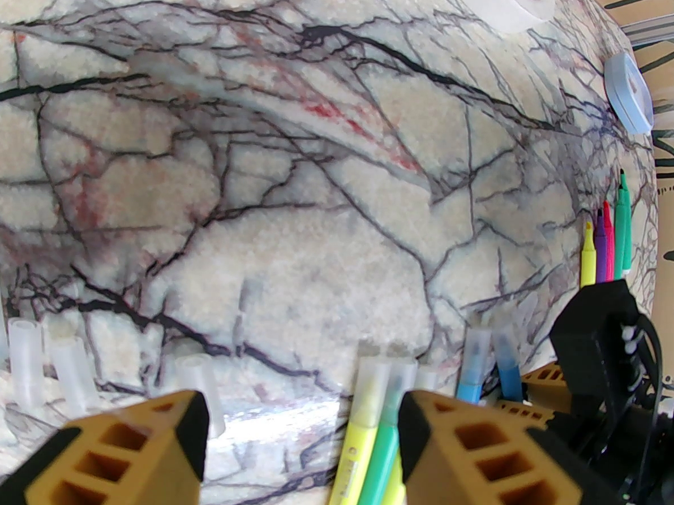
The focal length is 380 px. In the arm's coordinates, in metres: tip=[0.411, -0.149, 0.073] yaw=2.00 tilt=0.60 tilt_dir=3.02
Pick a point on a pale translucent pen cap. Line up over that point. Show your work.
Pale translucent pen cap: pixel (24, 333)
Going straight down, the gripper lands at: (233, 336)
Error right in the image ≈ -0.089 m
Error up in the image ≈ 0.003 m
Image right, in the arm's axes = (cos(yaw), sin(yaw)) = (cos(2.00), sin(2.00)) = (-0.416, 0.909)
Image up, in the arm's axes = (-sin(yaw), cos(yaw)) = (-0.909, -0.416)
Move = error right × image right + error up × image up = -0.089 × (-0.416, 0.909) + 0.003 × (-0.909, -0.416) = (0.034, -0.082) m
Goal = tip + move = (0.411, -0.149) + (0.034, -0.082) = (0.445, -0.231) m
Length of the move = √(0.034² + (-0.082)²) = 0.089 m
Lined up already (within 0.02 m)? 0.089 ≥ 0.02, so no
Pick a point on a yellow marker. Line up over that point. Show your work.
Yellow marker: pixel (374, 369)
Going straight down, the gripper lands at: (233, 336)
Error right in the image ≈ 0.065 m
Error up in the image ≈ -0.023 m
Image right, in the arm's axes = (cos(yaw), sin(yaw)) = (cos(2.00), sin(2.00)) = (-0.416, 0.909)
Image up, in the arm's axes = (-sin(yaw), cos(yaw)) = (-0.909, -0.416)
Move = error right × image right + error up × image up = 0.065 × (-0.416, 0.909) + (-0.023) × (-0.909, -0.416) = (-0.006, 0.069) m
Goal = tip + move = (0.411, -0.149) + (-0.006, 0.069) = (0.405, -0.080) m
Length of the move = √((-0.006)² + 0.069²) = 0.069 m
Lined up already (within 0.02 m)? 0.069 ≥ 0.02, so no
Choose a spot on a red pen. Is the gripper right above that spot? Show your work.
Red pen: pixel (608, 214)
Going straight down, the gripper lands at: (233, 336)
Error right in the image ≈ 0.351 m
Error up in the image ≈ 0.058 m
Image right, in the arm's axes = (cos(yaw), sin(yaw)) = (cos(2.00), sin(2.00)) = (-0.416, 0.909)
Image up, in the arm's axes = (-sin(yaw), cos(yaw)) = (-0.909, -0.416)
Move = error right × image right + error up × image up = 0.351 × (-0.416, 0.909) + 0.058 × (-0.909, -0.416) = (-0.199, 0.295) m
Goal = tip + move = (0.411, -0.149) + (-0.199, 0.295) = (0.212, 0.146) m
Length of the move = √((-0.199)² + 0.295²) = 0.356 m
Lined up (within 0.02 m)? 0.356 ≥ 0.02, so no
